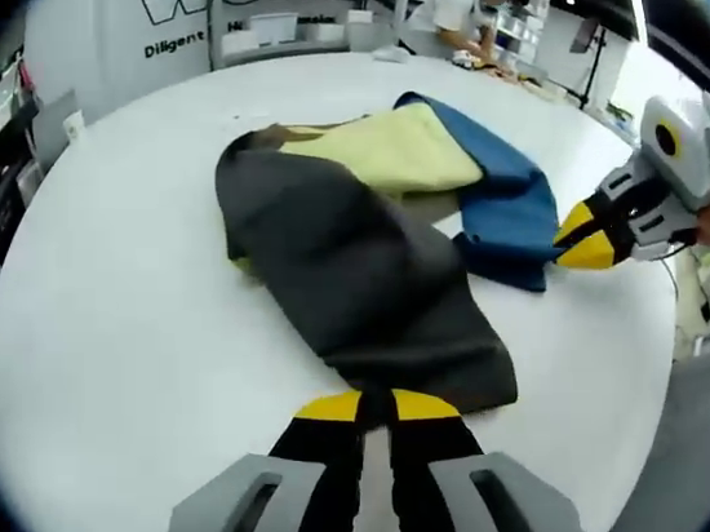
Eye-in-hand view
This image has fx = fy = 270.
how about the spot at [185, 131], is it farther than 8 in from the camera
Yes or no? yes
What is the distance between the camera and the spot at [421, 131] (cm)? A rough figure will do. 22 cm
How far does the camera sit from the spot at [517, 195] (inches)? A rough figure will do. 9 in
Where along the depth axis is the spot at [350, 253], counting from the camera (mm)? 134 mm
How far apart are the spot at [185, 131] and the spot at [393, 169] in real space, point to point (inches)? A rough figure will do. 13 in
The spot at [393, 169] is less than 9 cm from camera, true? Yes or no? no
